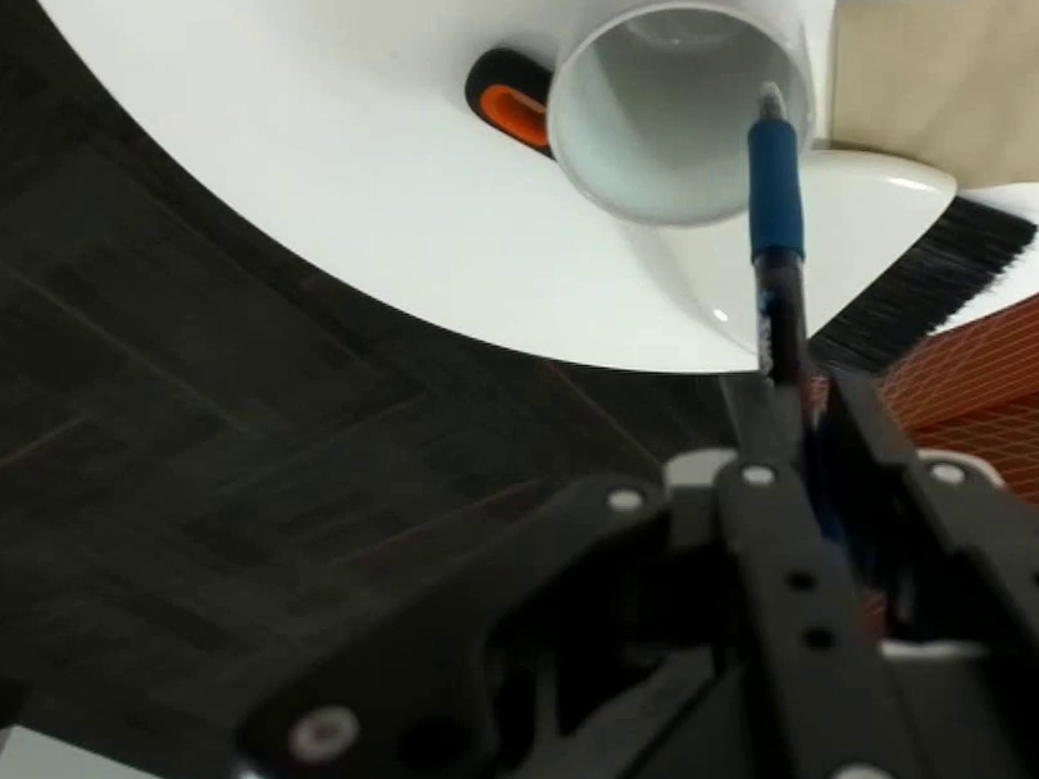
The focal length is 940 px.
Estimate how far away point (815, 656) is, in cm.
8.6
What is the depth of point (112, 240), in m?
1.464
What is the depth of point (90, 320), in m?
1.592
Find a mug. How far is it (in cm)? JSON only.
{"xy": [687, 32], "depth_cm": 39.7}
